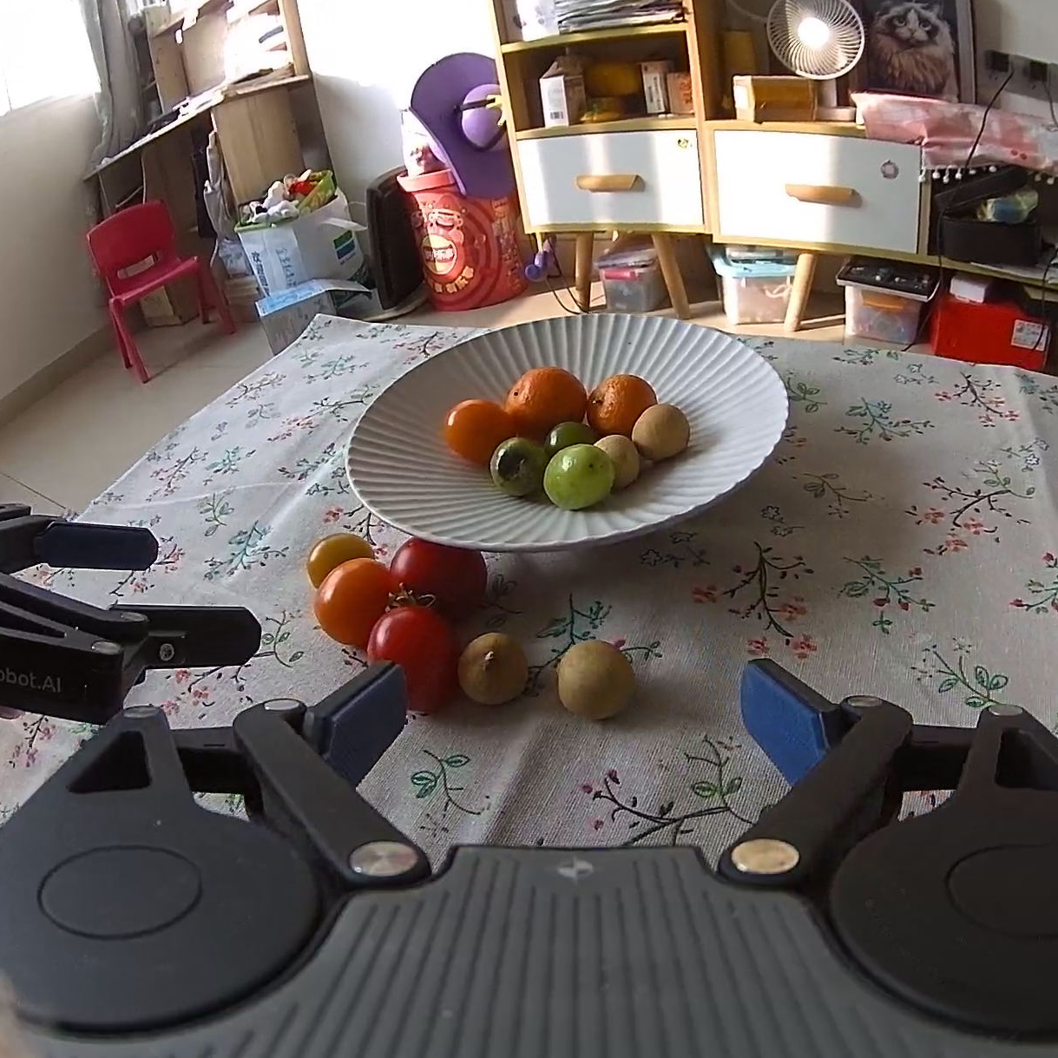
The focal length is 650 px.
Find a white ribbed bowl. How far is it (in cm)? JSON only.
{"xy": [405, 486], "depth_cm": 28.5}
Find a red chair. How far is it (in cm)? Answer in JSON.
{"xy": [145, 278], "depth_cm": 157.0}
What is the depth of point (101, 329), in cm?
189.2
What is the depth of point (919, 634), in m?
0.216
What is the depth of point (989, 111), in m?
0.762
